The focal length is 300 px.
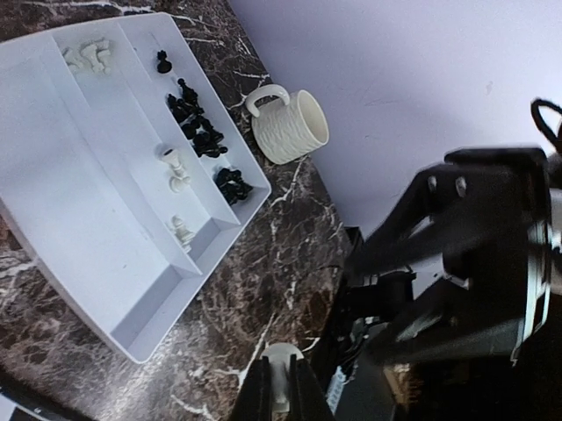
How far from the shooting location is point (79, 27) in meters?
0.196

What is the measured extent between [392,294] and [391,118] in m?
0.345

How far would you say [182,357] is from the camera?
0.844 feet

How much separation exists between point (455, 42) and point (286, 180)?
0.422 m

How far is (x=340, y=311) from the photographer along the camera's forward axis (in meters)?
0.519

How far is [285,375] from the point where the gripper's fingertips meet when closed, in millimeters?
3

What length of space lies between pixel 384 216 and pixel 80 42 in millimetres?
670

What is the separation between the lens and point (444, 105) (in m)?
0.506

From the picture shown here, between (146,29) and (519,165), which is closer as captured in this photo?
(519,165)

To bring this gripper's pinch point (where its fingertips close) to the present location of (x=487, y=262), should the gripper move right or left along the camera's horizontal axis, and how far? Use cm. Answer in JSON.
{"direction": "right", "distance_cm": 10.6}

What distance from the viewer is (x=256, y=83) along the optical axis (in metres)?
0.497

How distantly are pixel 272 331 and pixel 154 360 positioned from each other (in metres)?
0.178

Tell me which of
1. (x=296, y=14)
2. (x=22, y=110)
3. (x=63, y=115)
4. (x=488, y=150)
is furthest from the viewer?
(x=296, y=14)

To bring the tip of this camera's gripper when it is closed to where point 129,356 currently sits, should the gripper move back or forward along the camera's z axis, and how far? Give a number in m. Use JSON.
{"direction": "forward", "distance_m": 0.089}

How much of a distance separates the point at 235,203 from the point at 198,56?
220 millimetres

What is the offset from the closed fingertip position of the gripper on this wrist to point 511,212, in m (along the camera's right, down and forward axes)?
(0.094, -0.054, 0.003)

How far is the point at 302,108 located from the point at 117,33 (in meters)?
0.290

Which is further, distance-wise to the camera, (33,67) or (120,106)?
(120,106)

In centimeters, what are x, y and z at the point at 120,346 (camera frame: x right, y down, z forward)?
(-10.7, 9.5, 17.9)

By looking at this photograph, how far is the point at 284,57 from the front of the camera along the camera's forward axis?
58.5 cm

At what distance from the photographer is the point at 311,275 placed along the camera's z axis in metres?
0.485

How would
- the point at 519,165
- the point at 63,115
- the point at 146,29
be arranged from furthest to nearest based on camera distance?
the point at 146,29, the point at 63,115, the point at 519,165

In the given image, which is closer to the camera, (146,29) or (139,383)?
(139,383)

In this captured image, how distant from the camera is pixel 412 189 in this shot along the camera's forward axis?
144mm

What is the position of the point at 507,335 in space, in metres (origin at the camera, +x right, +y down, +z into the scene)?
(0.116, 0.061, 0.109)

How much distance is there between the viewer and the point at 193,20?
15.29 inches

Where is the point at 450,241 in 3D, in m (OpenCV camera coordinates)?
(0.069, 0.012, 0.104)
